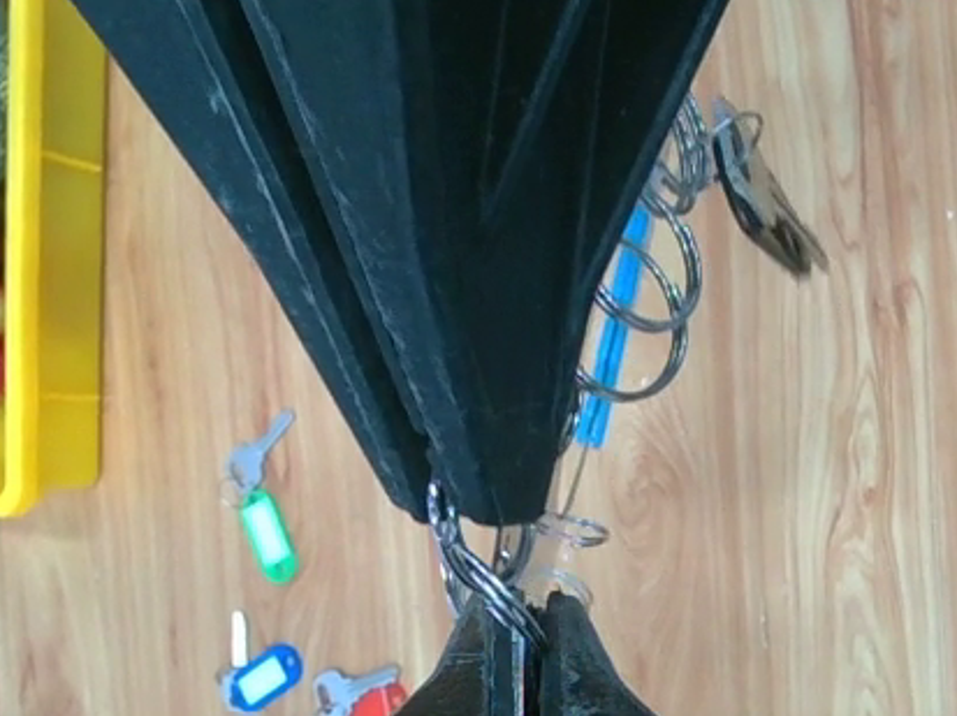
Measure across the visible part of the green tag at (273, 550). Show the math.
True size ≈ 4.9 cm
Endpoints: (250, 492), (287, 582)
Size in the image = √((287 − 250)² + (582 − 492)²) = 97 px
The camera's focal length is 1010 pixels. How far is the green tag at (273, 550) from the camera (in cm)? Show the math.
Depth = focal length × true size / size in the image = 1010 × 4.9 / 97 = 51.0 cm
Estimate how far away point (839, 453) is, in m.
0.376
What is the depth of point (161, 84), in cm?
9.2
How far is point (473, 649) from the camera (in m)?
0.117
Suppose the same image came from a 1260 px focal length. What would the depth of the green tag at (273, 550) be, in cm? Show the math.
Depth = focal length × true size / size in the image = 1260 × 4.9 / 97 = 63.6 cm
